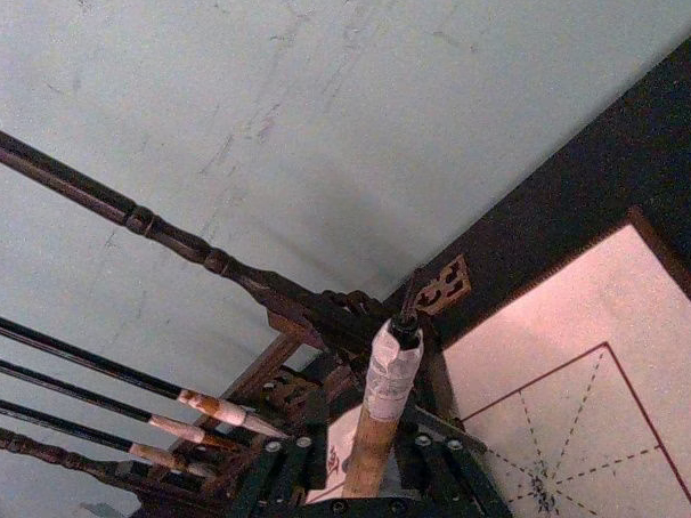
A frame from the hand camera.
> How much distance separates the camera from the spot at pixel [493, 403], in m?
0.248 metres
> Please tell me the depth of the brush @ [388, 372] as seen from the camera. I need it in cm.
14.0 centimetres
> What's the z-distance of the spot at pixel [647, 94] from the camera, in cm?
26.3 centimetres
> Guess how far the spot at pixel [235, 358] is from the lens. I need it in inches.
18.4 inches
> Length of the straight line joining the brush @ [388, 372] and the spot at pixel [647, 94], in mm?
243 millimetres
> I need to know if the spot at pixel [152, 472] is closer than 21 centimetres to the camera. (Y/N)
N
